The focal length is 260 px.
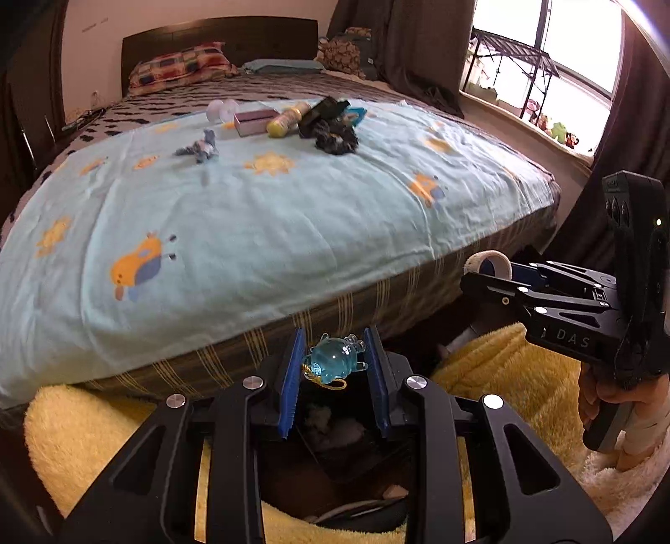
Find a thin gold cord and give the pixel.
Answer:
[341,387]

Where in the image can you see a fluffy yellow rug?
(524, 377)

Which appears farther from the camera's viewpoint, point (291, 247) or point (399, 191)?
point (399, 191)

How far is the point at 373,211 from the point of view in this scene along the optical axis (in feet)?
0.754

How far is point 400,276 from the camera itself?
23.6 cm

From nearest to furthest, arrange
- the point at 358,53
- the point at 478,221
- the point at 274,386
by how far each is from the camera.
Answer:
the point at 274,386
the point at 478,221
the point at 358,53

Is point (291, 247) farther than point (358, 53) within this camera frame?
No

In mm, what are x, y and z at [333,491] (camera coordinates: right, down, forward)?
(-3, 456, 386)

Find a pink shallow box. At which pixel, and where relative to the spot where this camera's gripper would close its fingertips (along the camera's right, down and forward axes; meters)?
(254,121), offset (-0.128, -0.269, 0.217)

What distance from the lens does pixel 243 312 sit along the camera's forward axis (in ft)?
0.563

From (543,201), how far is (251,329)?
2.112ft

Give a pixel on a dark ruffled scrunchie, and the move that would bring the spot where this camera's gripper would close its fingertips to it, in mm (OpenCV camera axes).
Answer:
(336,138), offset (1, -205, 175)

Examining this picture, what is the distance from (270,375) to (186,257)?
12.4 cm

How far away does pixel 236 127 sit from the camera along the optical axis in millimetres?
361

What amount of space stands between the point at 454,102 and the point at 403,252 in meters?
1.341

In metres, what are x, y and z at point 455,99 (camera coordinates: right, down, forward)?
(0.637, -0.907, 1.044)

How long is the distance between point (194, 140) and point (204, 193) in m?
0.195

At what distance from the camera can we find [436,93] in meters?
1.084

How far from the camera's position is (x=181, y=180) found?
0.761 feet

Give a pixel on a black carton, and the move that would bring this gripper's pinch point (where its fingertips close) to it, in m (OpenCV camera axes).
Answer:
[325,111], offset (-0.015, -0.262, 0.191)

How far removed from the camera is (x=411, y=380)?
0.248ft

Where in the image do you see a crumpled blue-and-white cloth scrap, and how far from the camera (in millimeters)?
(200, 149), 253 millimeters

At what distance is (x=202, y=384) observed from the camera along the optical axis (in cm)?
18.7
